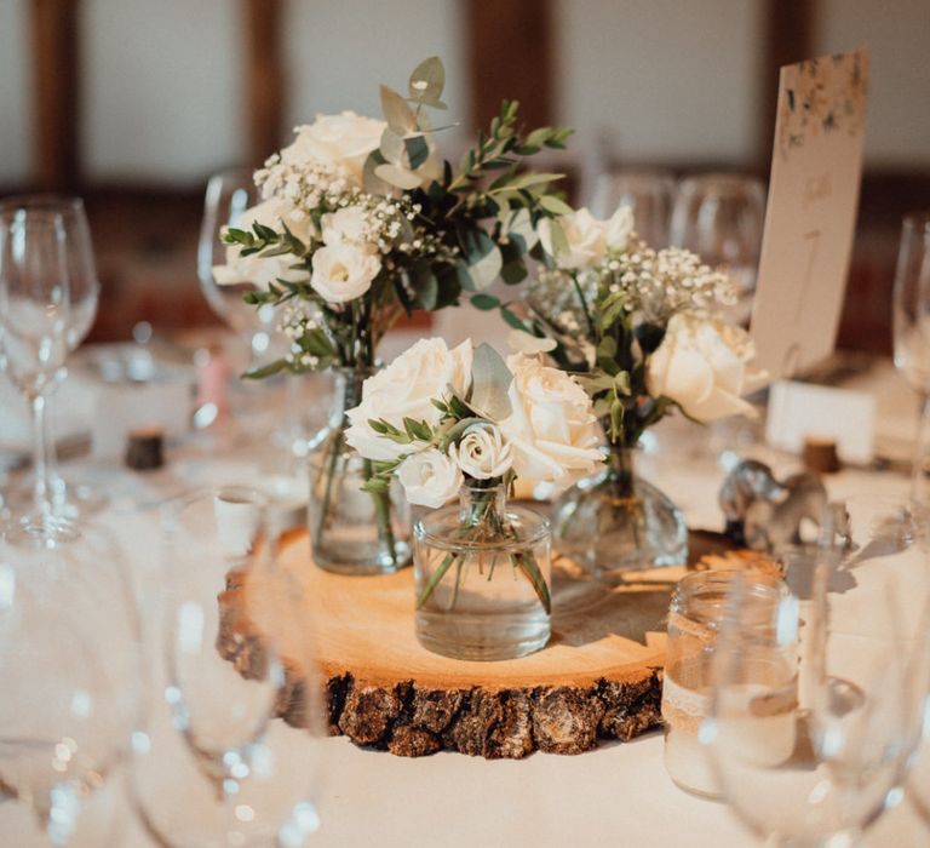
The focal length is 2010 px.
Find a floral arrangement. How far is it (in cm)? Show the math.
Position in the image: (384, 222)
Edges: (246, 297), (563, 127)
Size in the image = sqrt((563 - 246)^2 + (297 - 127)^2) = 360 px
Physical size: about 21.1 cm
Depth = focal length * physical size / size in the image = 2010 * 21.1 / 360 = 117.8 cm
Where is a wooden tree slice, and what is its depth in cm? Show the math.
Position in the image: (469, 693)
Edges: (222, 649), (658, 675)
Size in the image = sqrt((658 - 222)^2 + (675 - 649)^2) = 437 px
Physical size: about 23.5 cm
Depth = focal length * physical size / size in the image = 2010 * 23.5 / 437 = 108.1 cm
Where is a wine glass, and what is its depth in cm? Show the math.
Position in the image: (229, 683)
Edges: (227, 487), (229, 843)
Size in the image = sqrt((229 - 227)^2 + (843 - 487)^2) = 356 px
Physical size: about 16.1 cm
Depth = focal length * physical size / size in the image = 2010 * 16.1 / 356 = 90.9 cm
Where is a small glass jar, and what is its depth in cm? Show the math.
Position in the image: (696, 668)
Edges: (675, 781), (721, 571)
Size in the image = sqrt((721 - 675)^2 + (781 - 571)^2) = 215 px
Physical size: about 11.0 cm
Depth = focal length * physical size / size in the image = 2010 * 11.0 / 215 = 102.8 cm
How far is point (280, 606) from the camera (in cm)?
88.6
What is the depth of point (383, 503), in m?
1.21
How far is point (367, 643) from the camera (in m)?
1.12
